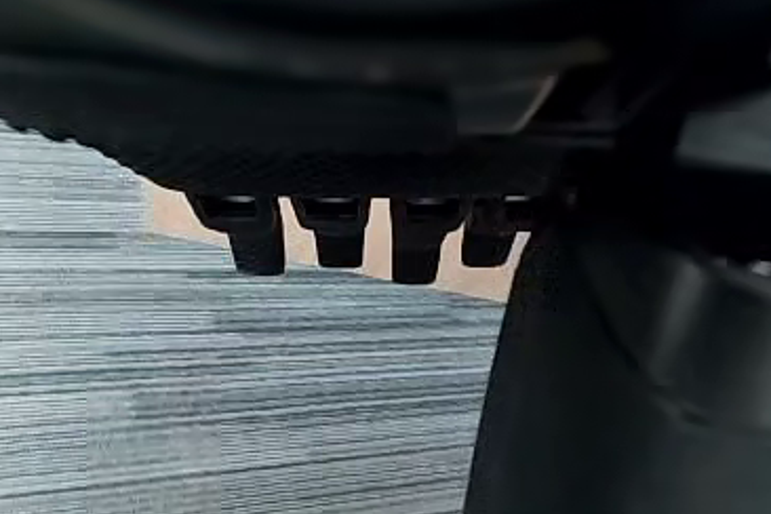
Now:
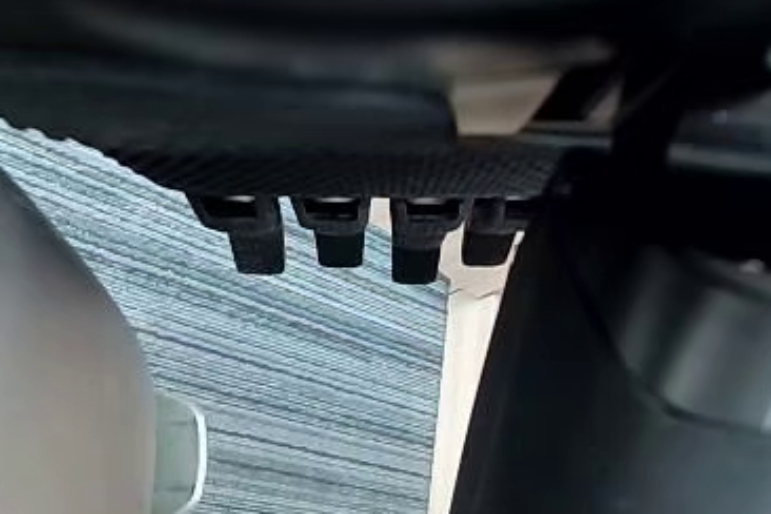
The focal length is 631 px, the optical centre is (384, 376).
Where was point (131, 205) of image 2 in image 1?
[267, 368]
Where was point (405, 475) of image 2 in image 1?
hidden
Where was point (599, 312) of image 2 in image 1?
on the gripper
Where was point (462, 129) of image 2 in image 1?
on the gripper
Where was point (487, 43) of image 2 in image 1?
on the gripper
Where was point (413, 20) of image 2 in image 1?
on the gripper
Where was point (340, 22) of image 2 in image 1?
on the gripper
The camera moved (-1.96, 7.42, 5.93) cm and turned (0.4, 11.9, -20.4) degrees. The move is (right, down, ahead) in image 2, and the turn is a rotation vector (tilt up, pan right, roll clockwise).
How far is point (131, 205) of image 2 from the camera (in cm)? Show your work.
In image 1: (267, 368)
Lens distortion: small
With the camera's turn undone = (267, 368) rotated by (-0.4, -11.9, 20.4) degrees = (137, 305)
Disparity in y = 305 - 205 = 100 px
Pixels from centre = 305 - 376 = -71 px
Depth = (focal length · move down - pixels from centre · move ahead) / disparity = (631 · 7.42 - (-71) · 5.93) / 100 = (4682.02 - (-421.03)) / 100 = 5103.05 / 100 = 51.0 cm
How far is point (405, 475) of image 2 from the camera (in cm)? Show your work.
In image 1: hidden, so can't triangulate
Depth ≈ 62.5 cm
